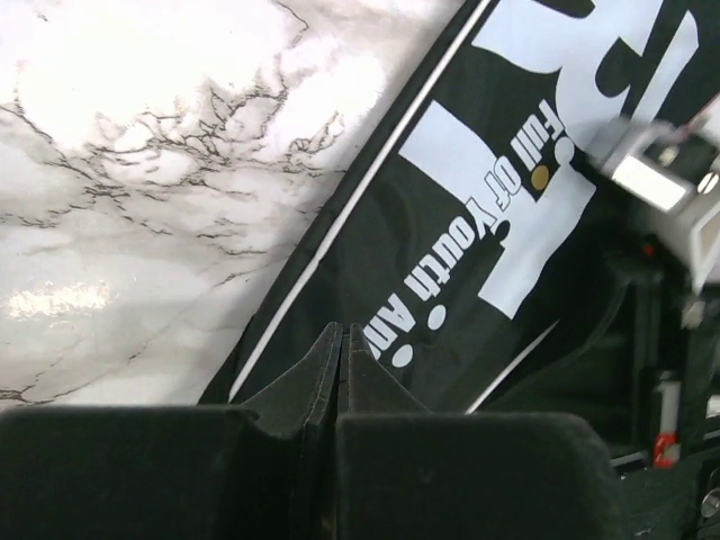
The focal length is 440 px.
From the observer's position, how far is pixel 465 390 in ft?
0.792

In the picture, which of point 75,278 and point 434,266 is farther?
point 434,266

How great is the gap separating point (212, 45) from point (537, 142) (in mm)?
152

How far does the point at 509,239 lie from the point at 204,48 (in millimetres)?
161

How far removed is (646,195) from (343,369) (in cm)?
16.0

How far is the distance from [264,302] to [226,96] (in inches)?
3.42

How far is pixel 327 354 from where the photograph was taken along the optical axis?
11.1 centimetres

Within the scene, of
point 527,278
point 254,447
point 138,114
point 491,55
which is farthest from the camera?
point 527,278

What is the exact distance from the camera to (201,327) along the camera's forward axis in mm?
196

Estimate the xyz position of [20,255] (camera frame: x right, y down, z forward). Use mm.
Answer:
(-129, -7, 165)

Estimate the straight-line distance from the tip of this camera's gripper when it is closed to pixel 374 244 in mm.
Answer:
63

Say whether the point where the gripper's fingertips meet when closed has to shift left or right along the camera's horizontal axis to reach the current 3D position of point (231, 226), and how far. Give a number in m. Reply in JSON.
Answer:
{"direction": "left", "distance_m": 0.050}

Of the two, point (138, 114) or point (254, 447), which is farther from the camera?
point (138, 114)

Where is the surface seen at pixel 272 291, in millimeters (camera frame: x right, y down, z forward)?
(-40, 7, 196)

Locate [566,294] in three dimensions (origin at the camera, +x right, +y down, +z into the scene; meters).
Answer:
(0.111, 0.010, 0.240)

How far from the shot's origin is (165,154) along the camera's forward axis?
6.82 inches

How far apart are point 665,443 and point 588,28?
20.2 cm

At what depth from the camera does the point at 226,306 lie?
0.198m

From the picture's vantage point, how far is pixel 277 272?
7.97 inches

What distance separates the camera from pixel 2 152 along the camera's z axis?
15.5cm

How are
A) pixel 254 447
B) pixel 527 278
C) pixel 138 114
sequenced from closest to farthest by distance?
pixel 254 447 → pixel 138 114 → pixel 527 278

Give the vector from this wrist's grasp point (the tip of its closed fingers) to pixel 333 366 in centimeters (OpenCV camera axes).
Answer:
(0.0, 0.2, -4.7)

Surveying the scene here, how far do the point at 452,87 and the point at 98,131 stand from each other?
144 millimetres

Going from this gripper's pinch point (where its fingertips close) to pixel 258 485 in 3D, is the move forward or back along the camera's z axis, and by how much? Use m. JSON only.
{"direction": "back", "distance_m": 0.104}

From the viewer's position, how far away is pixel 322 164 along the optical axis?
196 mm

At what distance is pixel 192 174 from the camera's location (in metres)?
0.179
